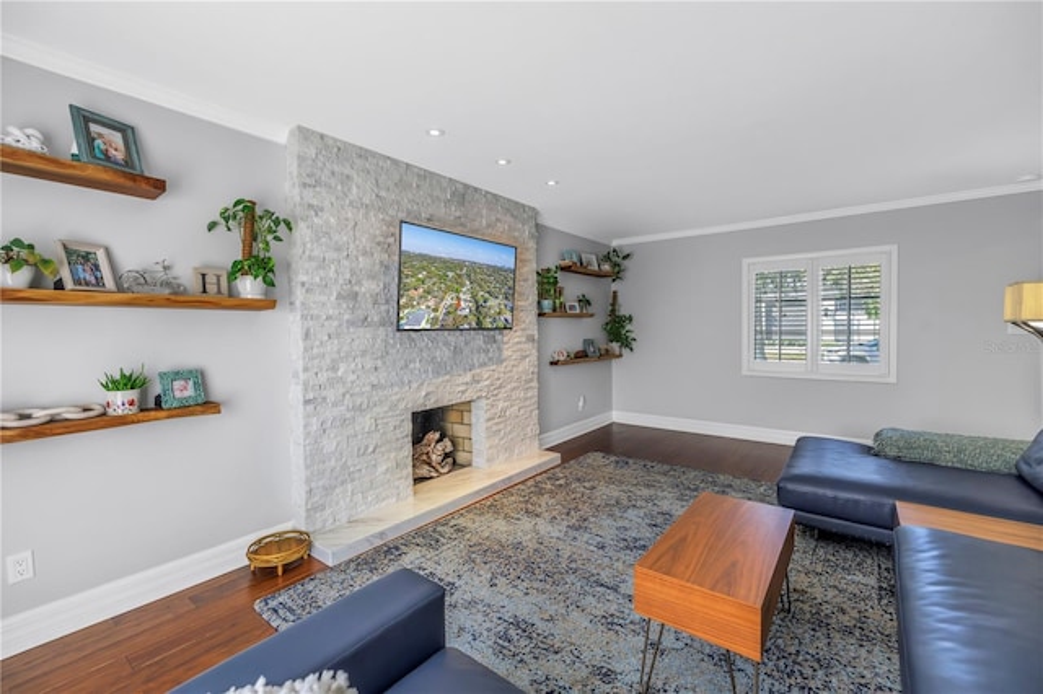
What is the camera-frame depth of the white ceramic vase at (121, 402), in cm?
206.2
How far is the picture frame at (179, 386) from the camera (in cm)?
229.7
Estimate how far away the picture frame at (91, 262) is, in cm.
202.0
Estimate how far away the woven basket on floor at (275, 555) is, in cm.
257.2
